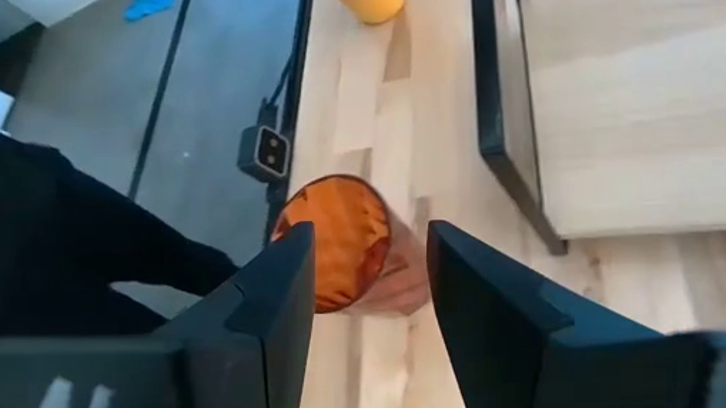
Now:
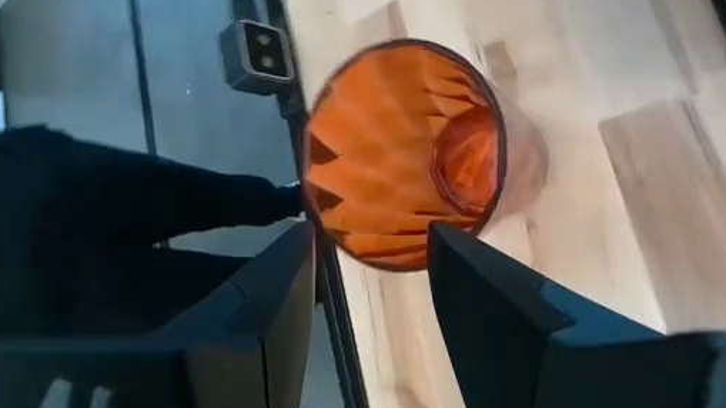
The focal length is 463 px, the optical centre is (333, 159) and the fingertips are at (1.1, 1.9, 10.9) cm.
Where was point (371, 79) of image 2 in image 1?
[332, 194]
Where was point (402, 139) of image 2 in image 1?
[345, 241]
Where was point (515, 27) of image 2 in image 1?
[438, 193]
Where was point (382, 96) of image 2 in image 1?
[338, 208]
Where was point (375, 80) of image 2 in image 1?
[335, 196]
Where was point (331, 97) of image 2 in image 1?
[304, 197]
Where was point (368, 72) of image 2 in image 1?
[331, 189]
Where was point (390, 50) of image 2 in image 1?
[346, 180]
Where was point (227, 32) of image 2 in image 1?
[250, 129]
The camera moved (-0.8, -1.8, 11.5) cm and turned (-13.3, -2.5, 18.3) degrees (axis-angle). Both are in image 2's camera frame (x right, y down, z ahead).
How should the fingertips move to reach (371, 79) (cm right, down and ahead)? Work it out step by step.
Same point in image 1: (332, 194)
Lens distortion: small
With the camera's turn undone = (332, 194) rotated by (13.3, 2.5, -18.3) degrees = (346, 83)
Parallax in x = 346 − 371 = -25 px
Pixels from centre = 346 − 333 = 13 px
Depth = (focal length × move right − pixels from centre × move ahead) ÷ parallax = (463 × (-0.8) − 13 × 11.5) ÷ (-25) = (-370.4 − 149.5) ÷ (-25) = -519.9 ÷ (-25) = 20.8 cm
Right of the camera = (x − centre x) × depth ÷ focal length = (371 − 333) × 20.8 ÷ 463 = 1.7 cm
Down from the camera = (y − centre y) × depth ÷ focal length = (79 − 159) × 20.8 ÷ 463 = -3.6 cm
Offset = (right, down, depth) − fingertips = (1.7, -3.6, 20.8) − (1.1, 1.9, 10.9) = (0.6, -5.5, 9.9) cm
If I closed now, would that point be between the fingertips? no
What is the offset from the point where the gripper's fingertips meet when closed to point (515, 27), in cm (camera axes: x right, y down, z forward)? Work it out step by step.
Same point in image 1: (438, 193)
Lens distortion: small
With the camera's turn undone = (438, 193) rotated by (13.3, 2.5, -18.3) degrees = (450, 47)
Parallax in x = 450 − 515 = -65 px
Pixels from centre = 450 − 333 = 117 px
Depth = (focal length × move right − pixels from centre × move ahead) ÷ parallax = (463 × (-0.8) − 117 × 11.5) ÷ (-65) = (-370.4 − 1345.5) ÷ (-65) = -1715.9 ÷ (-65) = 26.4 cm
Right of the camera = (x − centre x) × depth ÷ focal length = (515 − 333) × 26.4 ÷ 463 = 10.4 cm
Down from the camera = (y − centre y) × depth ÷ focal length = (27 − 159) × 26.4 ÷ 463 = -7.5 cm
Offset = (right, down, depth) − fingertips = (10.4, -7.5, 26.4) − (1.1, 1.9, 10.9) = (9.3, -9.4, 15.5) cm
If I closed now, would that point be between the fingertips? no
